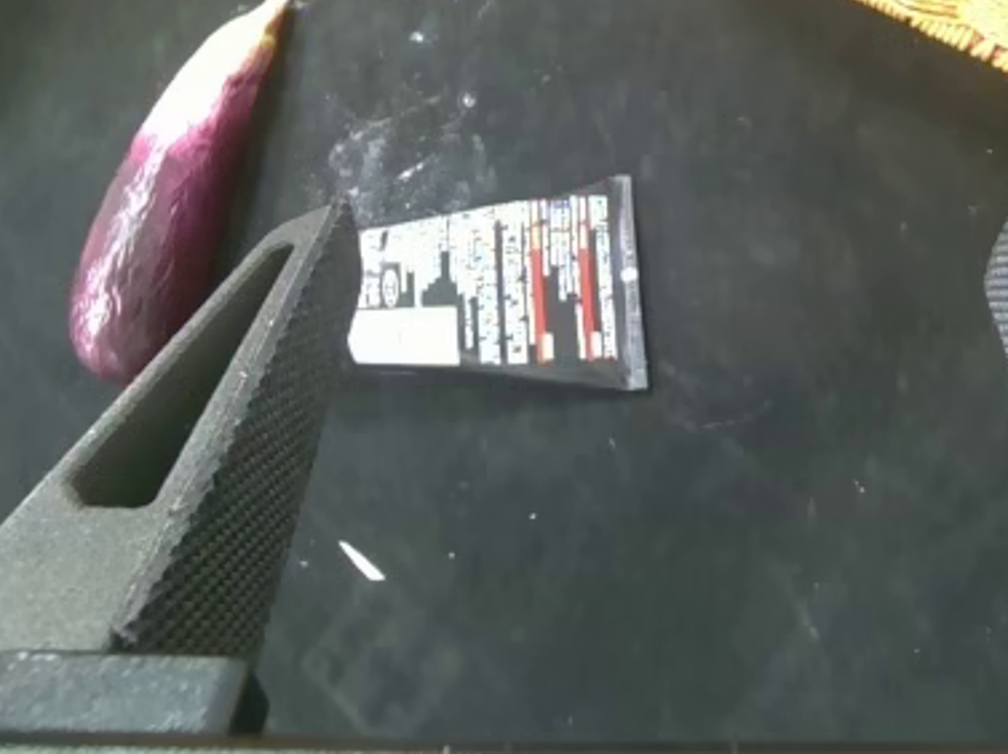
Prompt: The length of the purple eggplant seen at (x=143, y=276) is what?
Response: About 145 mm, I think.

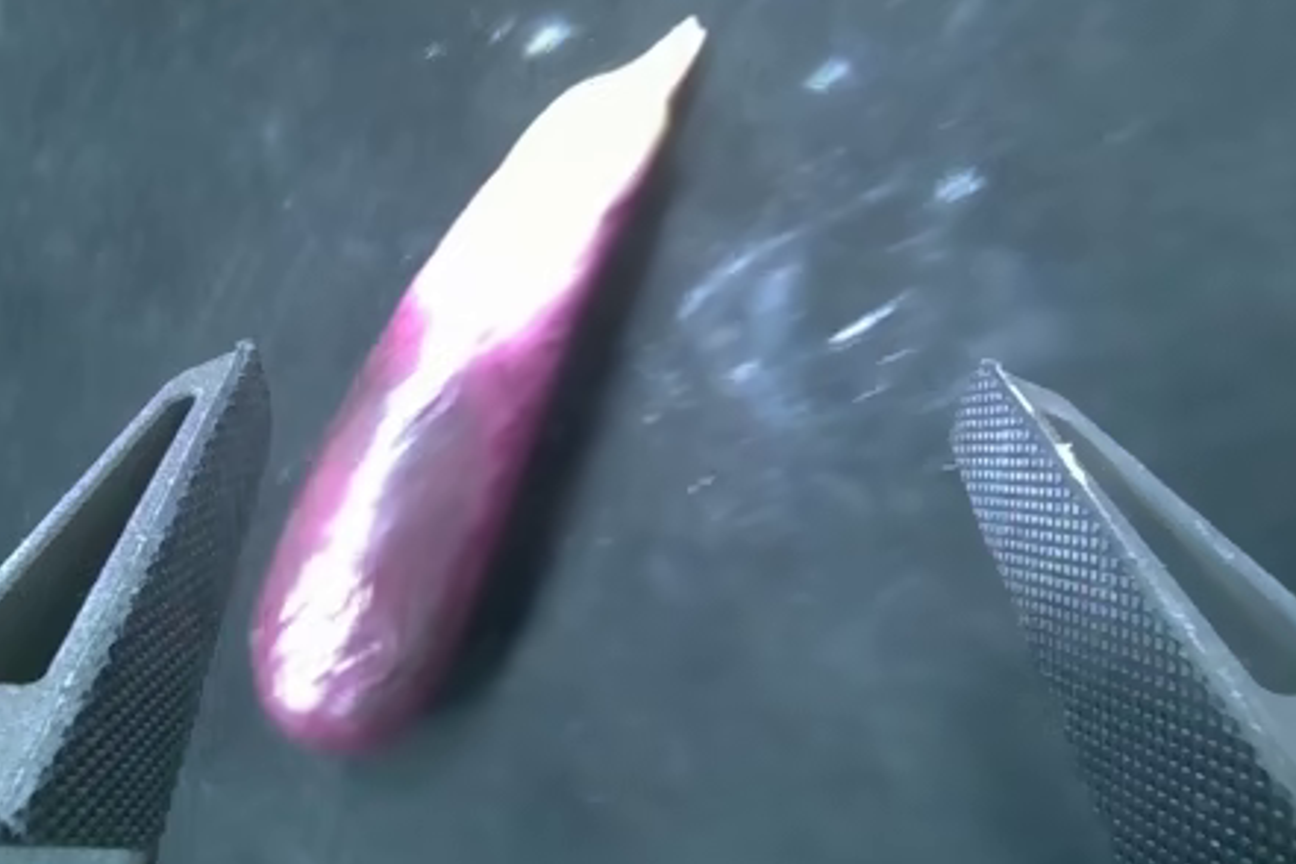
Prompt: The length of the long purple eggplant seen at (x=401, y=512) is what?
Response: About 152 mm, I think.

